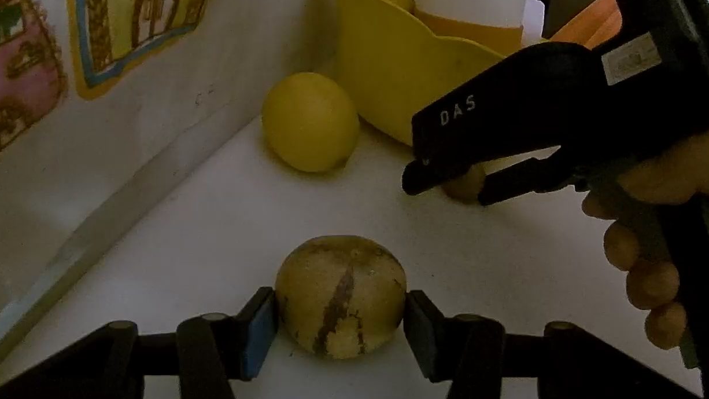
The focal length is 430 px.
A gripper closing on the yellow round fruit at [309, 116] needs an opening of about 6 centimetres.
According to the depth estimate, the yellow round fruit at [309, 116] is 23 centimetres from the camera.
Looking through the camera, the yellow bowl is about 25 centimetres away.
